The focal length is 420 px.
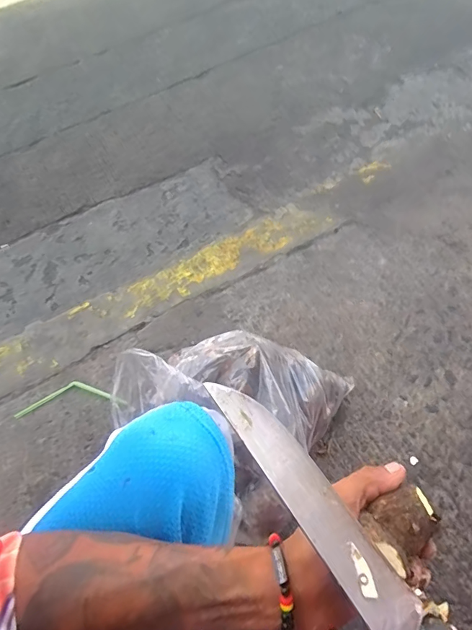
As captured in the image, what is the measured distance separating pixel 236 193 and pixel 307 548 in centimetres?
127.4

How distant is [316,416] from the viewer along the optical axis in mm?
677

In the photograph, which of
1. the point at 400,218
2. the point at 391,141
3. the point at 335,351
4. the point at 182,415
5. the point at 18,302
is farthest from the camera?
the point at 391,141

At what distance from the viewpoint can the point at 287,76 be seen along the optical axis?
1.649 m

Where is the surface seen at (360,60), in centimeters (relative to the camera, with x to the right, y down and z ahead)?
(50.0, -101.7, 163.5)

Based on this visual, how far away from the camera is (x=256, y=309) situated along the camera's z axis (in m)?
0.920

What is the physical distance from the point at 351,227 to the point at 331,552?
861mm

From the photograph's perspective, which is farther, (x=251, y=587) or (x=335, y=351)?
(x=335, y=351)

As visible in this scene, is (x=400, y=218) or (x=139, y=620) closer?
(x=139, y=620)

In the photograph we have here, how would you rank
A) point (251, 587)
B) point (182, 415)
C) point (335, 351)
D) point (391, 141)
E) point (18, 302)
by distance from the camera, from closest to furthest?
point (251, 587)
point (182, 415)
point (335, 351)
point (18, 302)
point (391, 141)

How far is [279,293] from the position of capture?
93.6cm

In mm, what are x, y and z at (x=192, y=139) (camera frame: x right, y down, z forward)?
(-156, -644, 1531)

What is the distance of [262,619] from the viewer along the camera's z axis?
0.280 metres

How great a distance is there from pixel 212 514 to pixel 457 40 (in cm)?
195.0

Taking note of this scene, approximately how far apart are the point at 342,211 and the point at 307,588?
0.905 meters

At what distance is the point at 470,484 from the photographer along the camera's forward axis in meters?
0.703

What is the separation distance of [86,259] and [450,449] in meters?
1.133

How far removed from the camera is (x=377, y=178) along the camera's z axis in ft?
3.466

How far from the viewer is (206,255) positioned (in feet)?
3.281

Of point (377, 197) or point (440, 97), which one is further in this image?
point (440, 97)

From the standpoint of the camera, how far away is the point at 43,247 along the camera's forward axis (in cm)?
139.5

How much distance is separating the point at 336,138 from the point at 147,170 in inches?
27.35

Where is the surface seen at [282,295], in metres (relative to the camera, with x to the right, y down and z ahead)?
(0.105, -0.046, 0.933)
